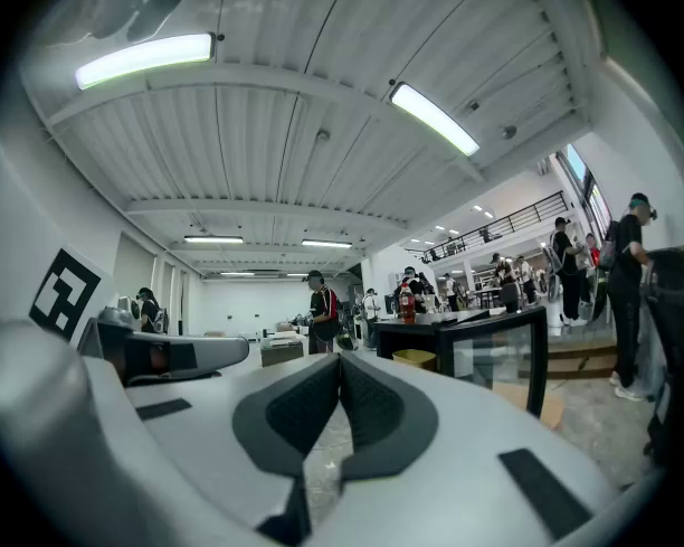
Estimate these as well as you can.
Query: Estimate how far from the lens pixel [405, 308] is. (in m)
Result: 0.67
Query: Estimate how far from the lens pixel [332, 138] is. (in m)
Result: 1.52
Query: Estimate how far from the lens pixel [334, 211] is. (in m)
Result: 2.96
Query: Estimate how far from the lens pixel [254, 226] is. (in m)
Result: 3.15
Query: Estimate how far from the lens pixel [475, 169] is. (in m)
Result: 1.80
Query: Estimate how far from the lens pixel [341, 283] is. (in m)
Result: 6.08
